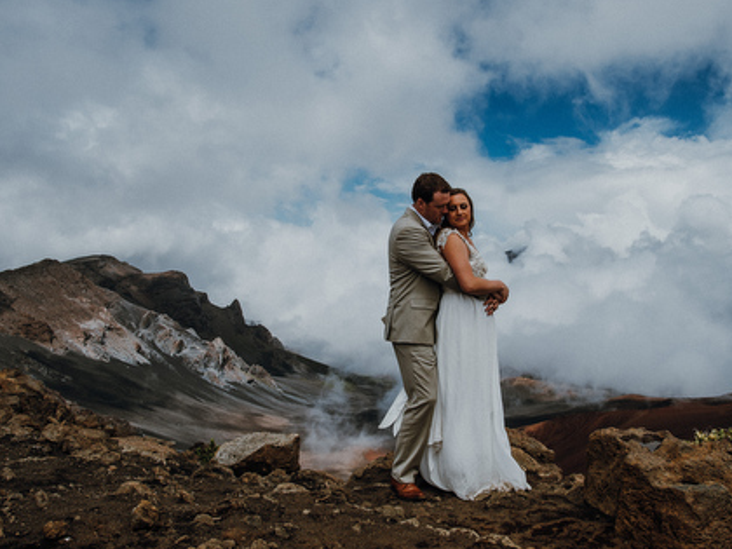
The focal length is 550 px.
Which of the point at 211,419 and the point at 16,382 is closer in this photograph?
the point at 16,382

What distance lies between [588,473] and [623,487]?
994 millimetres

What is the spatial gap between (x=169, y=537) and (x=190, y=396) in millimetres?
79776

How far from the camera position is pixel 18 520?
4.41 m

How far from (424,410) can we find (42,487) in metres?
3.64

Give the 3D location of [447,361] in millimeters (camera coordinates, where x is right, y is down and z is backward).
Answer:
(919, 966, -6087)

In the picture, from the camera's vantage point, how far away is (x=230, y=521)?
4.63 metres

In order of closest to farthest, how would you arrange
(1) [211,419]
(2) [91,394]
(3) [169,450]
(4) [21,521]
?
(4) [21,521] < (3) [169,450] < (2) [91,394] < (1) [211,419]

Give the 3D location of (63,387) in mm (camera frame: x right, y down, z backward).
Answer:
(-30168, 11352, -58741)

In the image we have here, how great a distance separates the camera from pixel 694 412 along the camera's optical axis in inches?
1065

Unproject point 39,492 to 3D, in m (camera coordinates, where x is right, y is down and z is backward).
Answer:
(-2.72, 1.82, -4.94)

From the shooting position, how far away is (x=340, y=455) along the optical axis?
266ft

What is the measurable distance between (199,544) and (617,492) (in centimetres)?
350

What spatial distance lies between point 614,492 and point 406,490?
7.00 feet

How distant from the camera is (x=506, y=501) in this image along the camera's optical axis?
562 centimetres

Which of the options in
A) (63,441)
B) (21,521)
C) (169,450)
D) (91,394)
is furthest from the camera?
(91,394)

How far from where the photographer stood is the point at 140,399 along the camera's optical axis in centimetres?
6805

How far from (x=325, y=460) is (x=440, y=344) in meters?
75.5

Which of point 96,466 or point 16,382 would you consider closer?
point 96,466

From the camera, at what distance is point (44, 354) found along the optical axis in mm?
60369

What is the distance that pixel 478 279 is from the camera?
232 inches

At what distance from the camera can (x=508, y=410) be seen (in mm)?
71321

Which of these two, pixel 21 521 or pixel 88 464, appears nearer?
pixel 21 521
